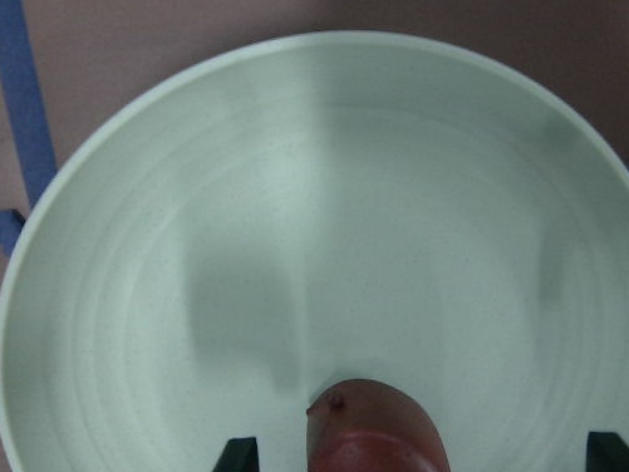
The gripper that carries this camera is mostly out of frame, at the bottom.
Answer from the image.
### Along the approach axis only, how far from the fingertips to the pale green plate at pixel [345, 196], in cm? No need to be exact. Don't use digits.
Three centimetres.

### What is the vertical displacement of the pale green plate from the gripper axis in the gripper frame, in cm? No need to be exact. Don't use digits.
Up: seven centimetres.

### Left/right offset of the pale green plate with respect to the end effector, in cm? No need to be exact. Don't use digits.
Left: two centimetres.

